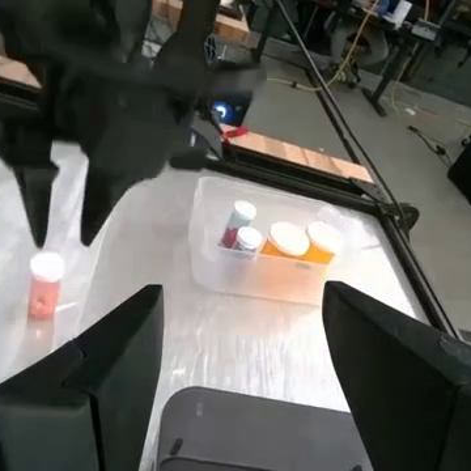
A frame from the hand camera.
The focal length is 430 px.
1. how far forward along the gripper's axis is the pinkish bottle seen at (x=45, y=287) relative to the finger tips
20.4 cm
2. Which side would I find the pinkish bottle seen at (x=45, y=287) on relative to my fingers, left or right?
left
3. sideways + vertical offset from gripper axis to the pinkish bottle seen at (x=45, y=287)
14.2 cm to the left, then 10.1 cm down
